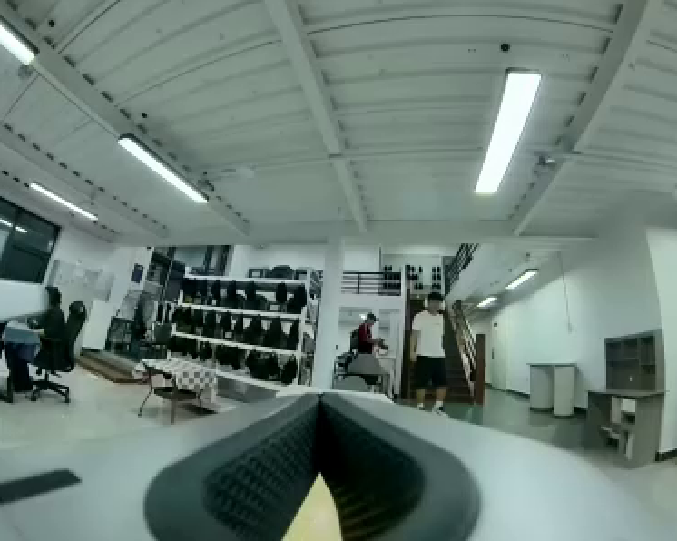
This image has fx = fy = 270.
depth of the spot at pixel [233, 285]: 3.48 metres
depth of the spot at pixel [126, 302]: 5.06 metres
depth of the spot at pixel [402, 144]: 2.36 metres
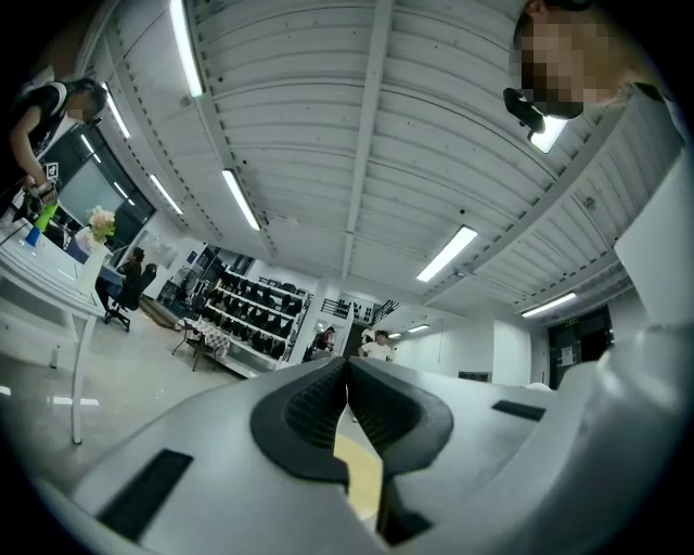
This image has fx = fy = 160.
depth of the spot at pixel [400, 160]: 1.45 metres
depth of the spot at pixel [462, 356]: 3.23 metres
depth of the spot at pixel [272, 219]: 2.93 metres
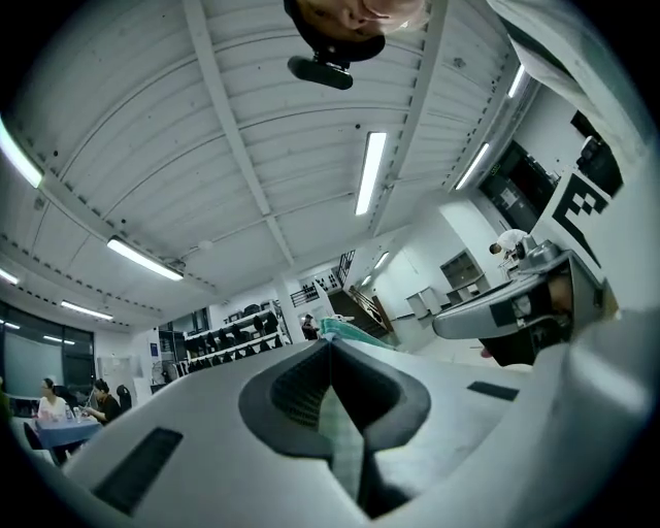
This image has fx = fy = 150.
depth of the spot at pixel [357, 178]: 2.20 metres
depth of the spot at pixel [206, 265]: 2.43 metres
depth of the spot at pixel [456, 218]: 2.85 metres
